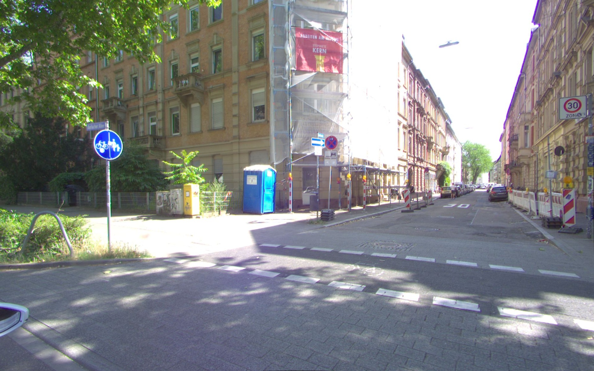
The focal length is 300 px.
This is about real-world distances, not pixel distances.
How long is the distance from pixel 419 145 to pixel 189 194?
35174 mm

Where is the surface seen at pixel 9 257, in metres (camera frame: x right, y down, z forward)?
(-5.68, 1.26, 5.99)

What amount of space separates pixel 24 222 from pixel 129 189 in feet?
27.5

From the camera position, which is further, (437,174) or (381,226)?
(437,174)

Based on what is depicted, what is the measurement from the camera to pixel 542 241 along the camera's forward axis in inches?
334

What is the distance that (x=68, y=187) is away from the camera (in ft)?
68.8

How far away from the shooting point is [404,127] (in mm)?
33377

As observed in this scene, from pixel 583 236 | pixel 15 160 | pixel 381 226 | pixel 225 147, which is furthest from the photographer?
pixel 15 160

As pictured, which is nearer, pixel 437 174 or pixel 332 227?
pixel 332 227

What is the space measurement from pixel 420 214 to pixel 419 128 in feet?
89.4

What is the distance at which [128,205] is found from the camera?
17936 mm

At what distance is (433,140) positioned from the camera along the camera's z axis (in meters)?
52.5

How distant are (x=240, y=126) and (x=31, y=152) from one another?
52.8 feet

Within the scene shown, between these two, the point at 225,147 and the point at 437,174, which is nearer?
the point at 225,147

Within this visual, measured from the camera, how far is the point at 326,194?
60.2 feet

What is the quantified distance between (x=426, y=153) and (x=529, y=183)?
15238mm

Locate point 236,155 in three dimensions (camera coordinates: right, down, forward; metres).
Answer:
(-3.90, -2.23, 19.43)

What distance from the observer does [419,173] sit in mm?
40723

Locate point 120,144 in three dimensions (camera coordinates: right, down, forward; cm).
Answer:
(-384, -97, 658)

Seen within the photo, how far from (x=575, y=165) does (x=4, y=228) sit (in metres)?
24.3

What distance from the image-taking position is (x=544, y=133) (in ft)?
84.6

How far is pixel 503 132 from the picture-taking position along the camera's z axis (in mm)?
78267

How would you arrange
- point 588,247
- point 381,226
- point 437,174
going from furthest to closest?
point 437,174 → point 381,226 → point 588,247
